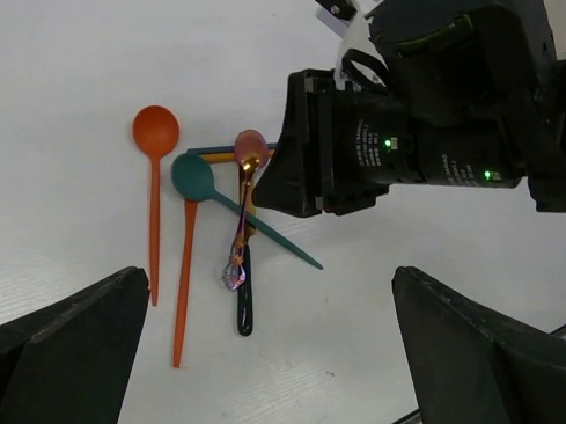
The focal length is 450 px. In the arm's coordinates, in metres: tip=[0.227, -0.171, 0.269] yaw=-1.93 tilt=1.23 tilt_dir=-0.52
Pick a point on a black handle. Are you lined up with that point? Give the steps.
Black handle: at (244, 309)
Where the gripper would land if lowered vertically: (156, 331)
Gap right in the image ~ 0.075 m
Gap up in the image ~ 0.021 m
Image right, in the arm's axes = (cos(yaw), sin(yaw)) = (cos(-1.93), sin(-1.93)) = (-0.352, -0.936)
Image up, in the arm's axes = (-sin(yaw), cos(yaw)) = (0.936, -0.352)
Move = gap right * image right + gap up * image up = 0.075 * (-0.352, -0.936) + 0.021 * (0.936, -0.352) = (-0.007, -0.078) m
Target = tip + move = (0.227, -0.171) + (-0.007, -0.078) = (0.220, -0.249) m
Distance to move = sqrt((-0.007)**2 + (-0.078)**2) = 0.078 m
Lined up (within 0.02 m)? 0.078 >= 0.02, so no
